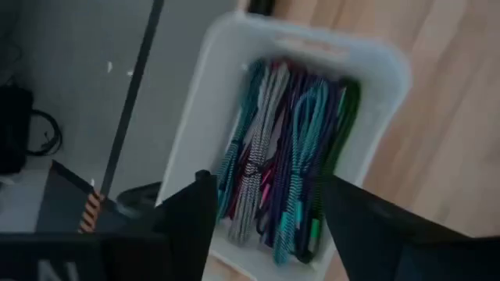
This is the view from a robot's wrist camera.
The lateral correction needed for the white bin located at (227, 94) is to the left.
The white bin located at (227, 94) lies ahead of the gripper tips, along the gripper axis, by 4.7 inches.
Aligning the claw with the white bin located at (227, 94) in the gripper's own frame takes 1.2 inches to the left and 0.8 inches up.
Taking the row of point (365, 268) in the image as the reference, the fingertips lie above it.
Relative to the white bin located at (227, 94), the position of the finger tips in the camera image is lower.
